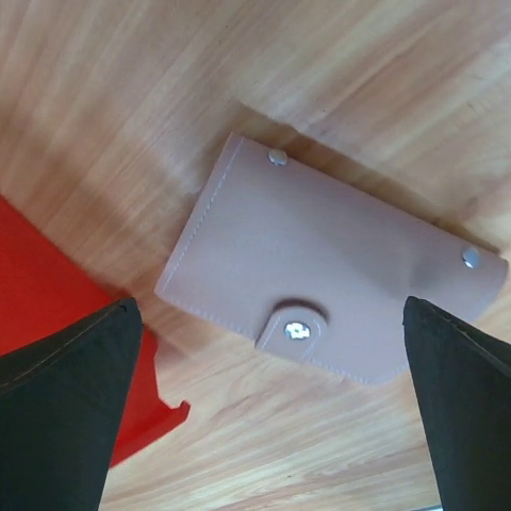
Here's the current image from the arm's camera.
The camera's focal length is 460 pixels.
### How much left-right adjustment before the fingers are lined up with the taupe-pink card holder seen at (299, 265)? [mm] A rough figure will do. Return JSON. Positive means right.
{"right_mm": 16}

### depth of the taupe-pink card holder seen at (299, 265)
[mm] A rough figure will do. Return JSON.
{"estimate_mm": 156}

